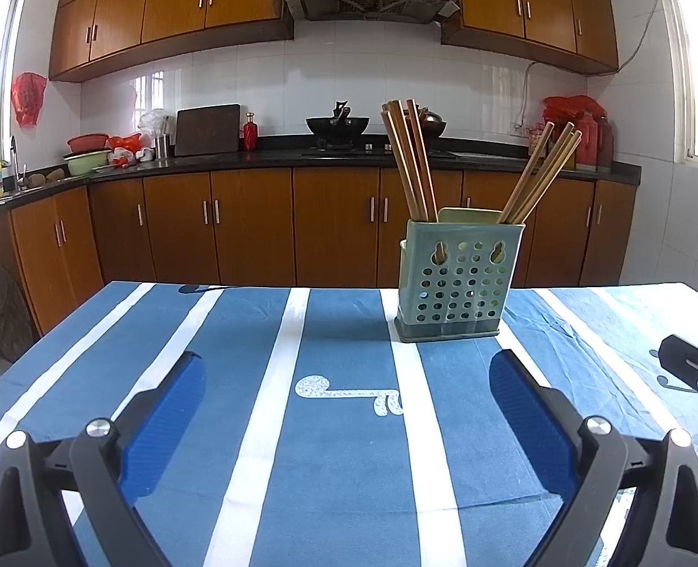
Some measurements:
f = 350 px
Tell me the distance from the viewpoint to the wok at x=340, y=129. In cm, please. Digits only. Answer: 147.6
I want to know how far the spot at pixel x=98, y=331 is from the camera. In cm, please. Digits only. Answer: 36.5
Not the pixel distance, the real one: how far is the wok at x=340, y=129 from the green perforated utensil holder at x=454, y=281 in cm? Digits only. Answer: 133.1
